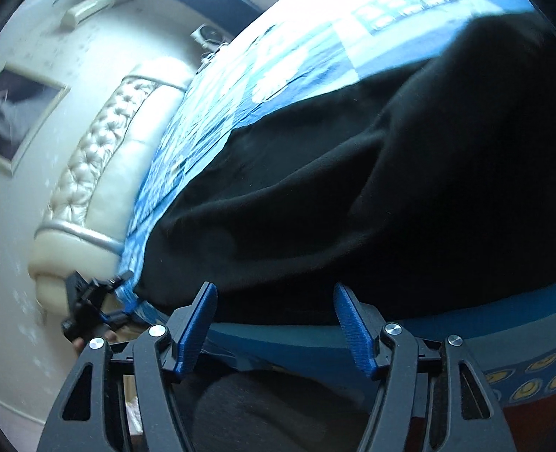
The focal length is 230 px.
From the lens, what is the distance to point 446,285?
0.086m

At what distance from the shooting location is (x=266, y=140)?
0.754ft

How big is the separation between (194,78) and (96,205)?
4.157ft

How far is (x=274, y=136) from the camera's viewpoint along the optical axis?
8.71 inches

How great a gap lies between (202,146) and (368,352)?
502mm

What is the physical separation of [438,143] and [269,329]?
166 mm

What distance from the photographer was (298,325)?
14.5cm

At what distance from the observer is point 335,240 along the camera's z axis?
0.437 feet

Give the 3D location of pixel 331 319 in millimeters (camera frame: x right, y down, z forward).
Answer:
(33, 57, 129)

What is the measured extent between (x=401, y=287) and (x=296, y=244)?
2.98 inches

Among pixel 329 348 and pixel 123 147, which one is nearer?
pixel 329 348

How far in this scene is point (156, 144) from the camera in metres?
1.183

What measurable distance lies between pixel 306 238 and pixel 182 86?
1.797 meters

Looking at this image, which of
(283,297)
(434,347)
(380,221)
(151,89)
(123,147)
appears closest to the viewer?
(434,347)

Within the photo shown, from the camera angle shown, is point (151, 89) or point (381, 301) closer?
point (381, 301)

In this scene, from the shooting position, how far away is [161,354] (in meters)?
0.064

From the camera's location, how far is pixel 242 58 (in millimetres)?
602

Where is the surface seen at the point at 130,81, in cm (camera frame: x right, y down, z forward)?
(-112.2, -110.8, 117.5)

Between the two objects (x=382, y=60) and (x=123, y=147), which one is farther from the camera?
(x=123, y=147)

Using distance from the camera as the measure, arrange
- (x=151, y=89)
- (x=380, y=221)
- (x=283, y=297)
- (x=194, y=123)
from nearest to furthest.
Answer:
(x=380, y=221), (x=283, y=297), (x=194, y=123), (x=151, y=89)

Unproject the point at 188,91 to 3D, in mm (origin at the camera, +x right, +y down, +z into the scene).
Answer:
(-645, -975, 1337)

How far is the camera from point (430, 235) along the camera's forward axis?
0.095 metres

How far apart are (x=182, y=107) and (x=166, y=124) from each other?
0.528 ft
